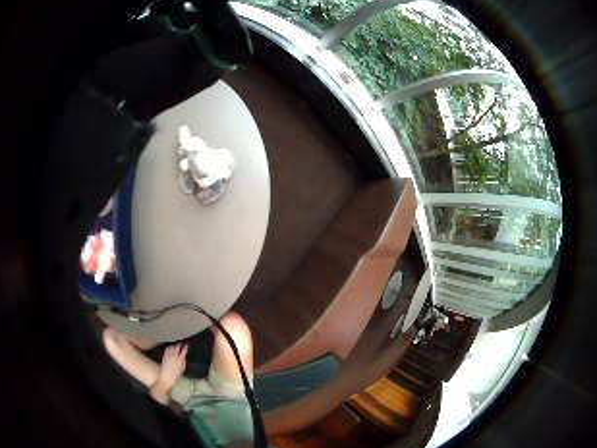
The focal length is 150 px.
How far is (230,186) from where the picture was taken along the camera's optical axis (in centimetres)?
36.1

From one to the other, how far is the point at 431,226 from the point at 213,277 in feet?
8.158

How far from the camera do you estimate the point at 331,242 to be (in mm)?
950

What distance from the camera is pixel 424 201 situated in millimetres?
1354

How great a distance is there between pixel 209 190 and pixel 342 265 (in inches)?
27.82

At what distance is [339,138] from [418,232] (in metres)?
1.368

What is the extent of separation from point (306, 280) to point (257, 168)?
0.704 meters

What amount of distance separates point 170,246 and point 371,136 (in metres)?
1.197

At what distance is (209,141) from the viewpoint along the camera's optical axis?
0.315 meters

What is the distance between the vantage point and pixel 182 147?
249 millimetres

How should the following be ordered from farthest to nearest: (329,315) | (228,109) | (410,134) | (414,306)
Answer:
1. (414,306)
2. (410,134)
3. (329,315)
4. (228,109)

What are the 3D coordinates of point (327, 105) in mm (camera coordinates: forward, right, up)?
(823, 204, 838)

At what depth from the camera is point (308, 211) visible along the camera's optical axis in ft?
3.310

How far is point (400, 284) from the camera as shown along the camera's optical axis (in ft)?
5.997

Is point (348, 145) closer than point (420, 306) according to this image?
Yes

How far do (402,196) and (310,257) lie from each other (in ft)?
2.413

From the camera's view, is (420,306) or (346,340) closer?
(346,340)

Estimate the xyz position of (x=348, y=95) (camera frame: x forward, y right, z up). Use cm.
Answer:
(72.3, 33.7, 85.9)

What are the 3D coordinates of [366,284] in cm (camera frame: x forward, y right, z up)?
(75.4, 38.4, -35.2)

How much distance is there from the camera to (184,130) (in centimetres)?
26.5

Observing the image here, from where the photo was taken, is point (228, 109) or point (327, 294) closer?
point (228, 109)

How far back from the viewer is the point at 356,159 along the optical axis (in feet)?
3.745

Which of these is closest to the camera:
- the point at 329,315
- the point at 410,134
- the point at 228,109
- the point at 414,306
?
the point at 228,109
